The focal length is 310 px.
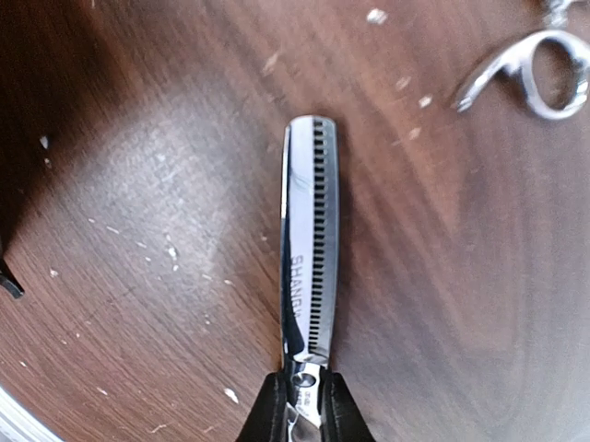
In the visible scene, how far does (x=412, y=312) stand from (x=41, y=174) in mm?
117

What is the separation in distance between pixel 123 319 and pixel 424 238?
3.71 inches

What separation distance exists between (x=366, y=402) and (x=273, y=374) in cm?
4.7

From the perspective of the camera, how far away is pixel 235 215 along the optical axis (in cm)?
7.4

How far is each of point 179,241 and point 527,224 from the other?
9.8 centimetres

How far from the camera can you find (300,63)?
60 mm

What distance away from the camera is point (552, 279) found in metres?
0.083

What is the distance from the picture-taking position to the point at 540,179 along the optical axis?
0.227 ft

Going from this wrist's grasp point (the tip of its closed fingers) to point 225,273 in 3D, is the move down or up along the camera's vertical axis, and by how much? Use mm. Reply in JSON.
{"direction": "up", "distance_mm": 40}

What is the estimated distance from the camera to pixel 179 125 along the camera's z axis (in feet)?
0.214

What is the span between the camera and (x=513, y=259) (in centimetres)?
7.9

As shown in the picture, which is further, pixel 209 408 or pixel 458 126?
pixel 209 408

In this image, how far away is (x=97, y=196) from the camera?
72 mm

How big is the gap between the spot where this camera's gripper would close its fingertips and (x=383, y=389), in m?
0.031

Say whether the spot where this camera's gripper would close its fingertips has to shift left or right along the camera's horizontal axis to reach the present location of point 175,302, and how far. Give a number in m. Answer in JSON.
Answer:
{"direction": "left", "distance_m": 0.038}

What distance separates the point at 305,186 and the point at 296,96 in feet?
0.064

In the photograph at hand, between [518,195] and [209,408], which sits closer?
[518,195]

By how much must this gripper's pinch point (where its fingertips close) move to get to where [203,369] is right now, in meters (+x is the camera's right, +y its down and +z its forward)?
(-0.035, -0.003, 0.003)

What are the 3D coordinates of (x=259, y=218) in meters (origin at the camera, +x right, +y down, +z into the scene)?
(-0.010, 0.000, 0.074)

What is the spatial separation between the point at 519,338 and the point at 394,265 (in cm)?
6.9

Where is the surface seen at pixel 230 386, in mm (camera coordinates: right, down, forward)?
(-25, 60, 99)

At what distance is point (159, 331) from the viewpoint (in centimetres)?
8.9

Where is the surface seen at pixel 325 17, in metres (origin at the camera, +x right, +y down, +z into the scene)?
(0.006, -0.042, 0.056)

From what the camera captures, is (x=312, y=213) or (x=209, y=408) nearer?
(x=312, y=213)

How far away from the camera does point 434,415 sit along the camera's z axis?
0.360 ft
